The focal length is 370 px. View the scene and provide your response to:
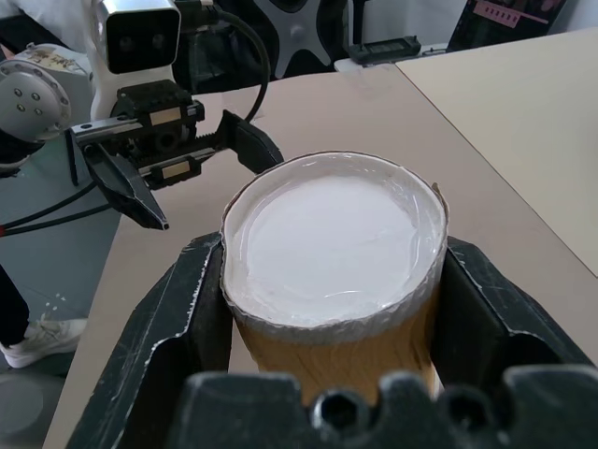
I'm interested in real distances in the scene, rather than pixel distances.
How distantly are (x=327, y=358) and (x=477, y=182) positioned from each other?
0.348m

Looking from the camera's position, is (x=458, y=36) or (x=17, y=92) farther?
(x=458, y=36)

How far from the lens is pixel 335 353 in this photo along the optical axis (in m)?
0.071

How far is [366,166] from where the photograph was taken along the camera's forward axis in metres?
0.103

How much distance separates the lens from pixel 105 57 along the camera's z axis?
201mm

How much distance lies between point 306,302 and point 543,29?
96.7cm

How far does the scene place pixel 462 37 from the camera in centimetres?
100.5

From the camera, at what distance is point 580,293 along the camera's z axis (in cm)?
26.1

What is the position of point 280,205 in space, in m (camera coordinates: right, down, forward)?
(-0.004, -0.004, 0.100)

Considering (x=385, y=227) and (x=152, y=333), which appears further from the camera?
(x=385, y=227)

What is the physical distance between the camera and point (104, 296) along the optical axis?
1.000 feet

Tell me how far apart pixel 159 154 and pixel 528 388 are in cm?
22.5

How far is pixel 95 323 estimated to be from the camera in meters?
0.285

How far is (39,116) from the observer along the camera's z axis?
0.276m

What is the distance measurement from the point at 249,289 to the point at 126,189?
0.396 feet

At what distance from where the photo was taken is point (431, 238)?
0.261 ft

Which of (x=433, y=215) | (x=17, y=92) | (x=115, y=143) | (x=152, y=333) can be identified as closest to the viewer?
(x=152, y=333)

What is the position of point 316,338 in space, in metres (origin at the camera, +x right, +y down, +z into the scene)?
(0.004, 0.022, 0.069)

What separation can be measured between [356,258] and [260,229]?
0.086ft

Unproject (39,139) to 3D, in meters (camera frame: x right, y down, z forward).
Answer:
(-0.204, -0.065, 0.294)

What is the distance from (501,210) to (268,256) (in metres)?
0.313

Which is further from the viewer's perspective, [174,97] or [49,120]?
[49,120]

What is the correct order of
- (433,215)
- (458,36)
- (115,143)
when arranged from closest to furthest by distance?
(433,215) < (115,143) < (458,36)
